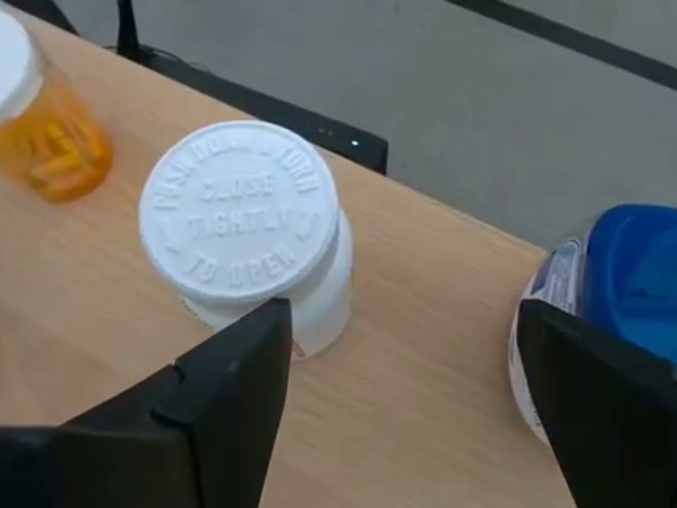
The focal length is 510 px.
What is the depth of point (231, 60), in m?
1.354
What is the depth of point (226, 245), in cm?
10.8
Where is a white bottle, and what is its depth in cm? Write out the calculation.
Pixel: (240, 227)
Edges: (186, 301), (331, 176)
Span in pixels = √((331 − 186)² + (301 − 176)²) = 191 px
Real span ≈ 4.2 cm
Distance from the camera = focal length × real span ÷ span in pixels = 510 × 4.2 ÷ 191 = 11.2 cm
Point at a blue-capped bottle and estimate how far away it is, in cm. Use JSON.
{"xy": [666, 306], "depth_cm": 11.1}
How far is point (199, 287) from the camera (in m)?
0.105
